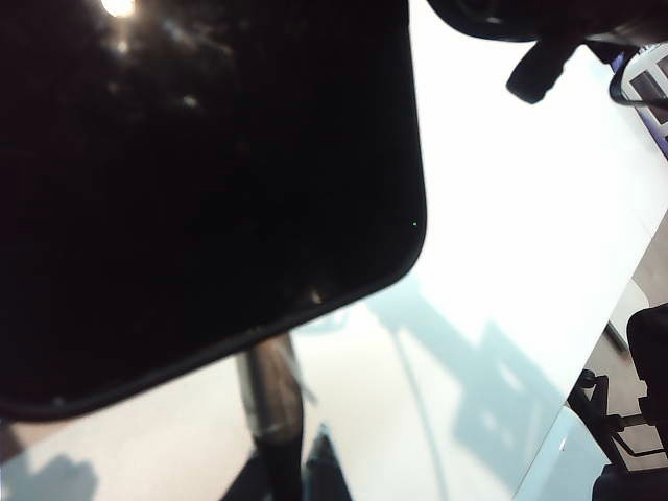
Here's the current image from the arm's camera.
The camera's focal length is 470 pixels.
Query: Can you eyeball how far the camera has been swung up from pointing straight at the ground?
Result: 44 degrees
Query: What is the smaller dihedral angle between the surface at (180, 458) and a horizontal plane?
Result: 0 degrees
